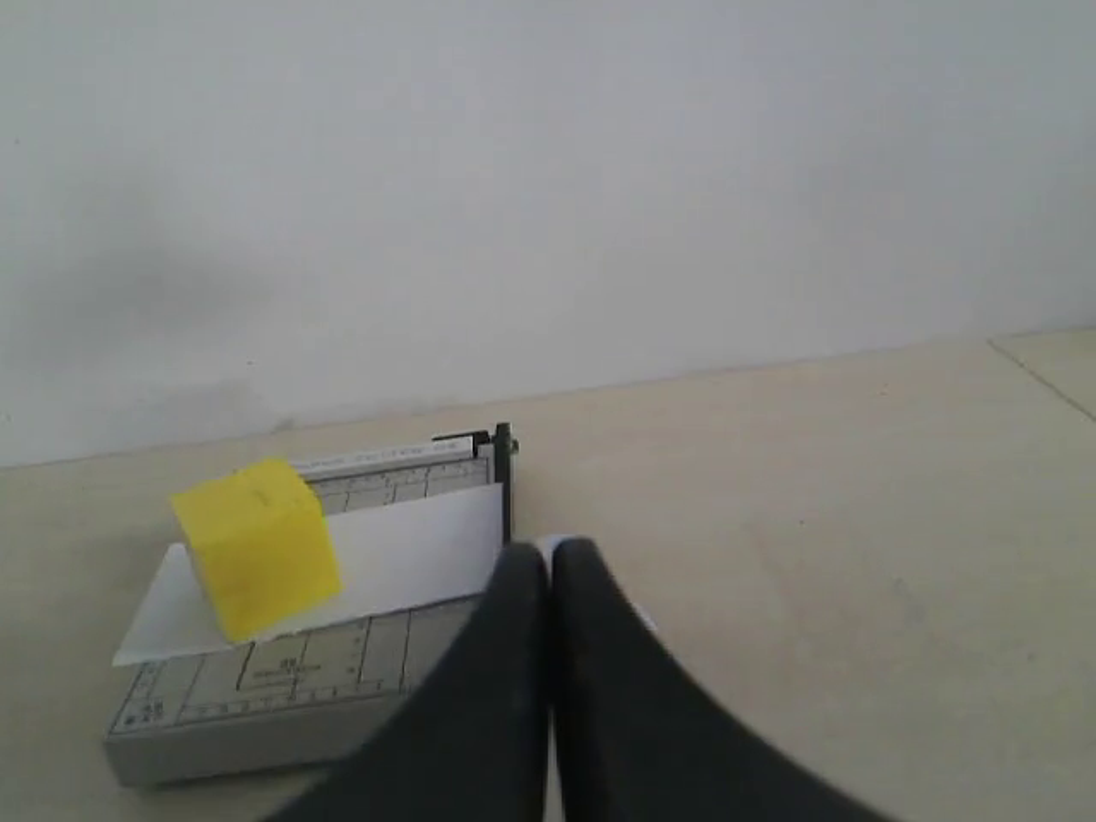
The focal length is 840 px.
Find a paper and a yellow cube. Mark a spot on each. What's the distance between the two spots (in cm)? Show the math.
Paper: pixel (408, 555), depth ≈ 47.4 cm
Yellow cube: pixel (264, 560), depth ≈ 42.2 cm
Difference in the image plane ≈ 6.3 cm
Depth difference = 47.4 − 42.2 = 5.2 cm
Straight-line distance = √(difference in the image plane² + depth difference²) = √(6.3² + 5.2²) = 8.2 cm
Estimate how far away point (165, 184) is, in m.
0.628
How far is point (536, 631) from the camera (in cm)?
9.2
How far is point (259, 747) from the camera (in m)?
0.386
